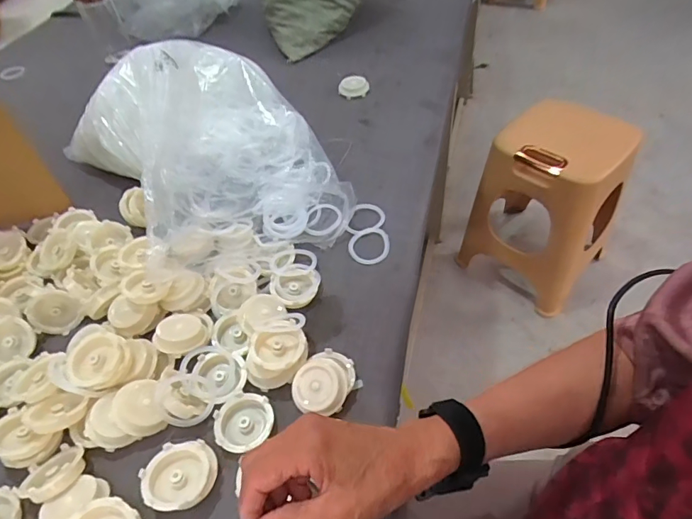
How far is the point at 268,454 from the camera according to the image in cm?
30.9

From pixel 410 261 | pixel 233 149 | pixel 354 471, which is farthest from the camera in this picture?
pixel 233 149

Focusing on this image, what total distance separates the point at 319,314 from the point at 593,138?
92.7 cm

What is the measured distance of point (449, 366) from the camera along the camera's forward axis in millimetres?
1243

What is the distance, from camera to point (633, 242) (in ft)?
4.924

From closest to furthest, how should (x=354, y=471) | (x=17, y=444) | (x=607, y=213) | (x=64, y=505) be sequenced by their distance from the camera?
(x=354, y=471)
(x=64, y=505)
(x=17, y=444)
(x=607, y=213)

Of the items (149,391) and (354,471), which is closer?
(354,471)

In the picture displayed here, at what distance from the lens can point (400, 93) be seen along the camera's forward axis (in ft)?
3.446

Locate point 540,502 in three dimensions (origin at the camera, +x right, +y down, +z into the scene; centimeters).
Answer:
(19.1, 23.8, 44.3)

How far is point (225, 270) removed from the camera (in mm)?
552

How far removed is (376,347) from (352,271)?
12.0 centimetres

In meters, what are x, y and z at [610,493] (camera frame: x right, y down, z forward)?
(0.169, 0.149, 0.289)

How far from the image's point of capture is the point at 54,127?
4.640 feet

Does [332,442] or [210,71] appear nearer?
[332,442]

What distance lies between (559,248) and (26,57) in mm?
1601

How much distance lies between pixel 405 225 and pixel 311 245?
139 millimetres

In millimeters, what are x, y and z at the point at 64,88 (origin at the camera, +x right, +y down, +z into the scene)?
(-834, -504, 1339)

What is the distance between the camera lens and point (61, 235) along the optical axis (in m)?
0.618

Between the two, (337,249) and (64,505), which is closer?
(64,505)

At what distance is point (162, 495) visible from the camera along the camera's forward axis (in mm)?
406

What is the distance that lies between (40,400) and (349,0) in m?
1.006

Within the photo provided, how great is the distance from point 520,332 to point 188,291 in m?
1.065

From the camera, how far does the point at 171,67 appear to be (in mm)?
698
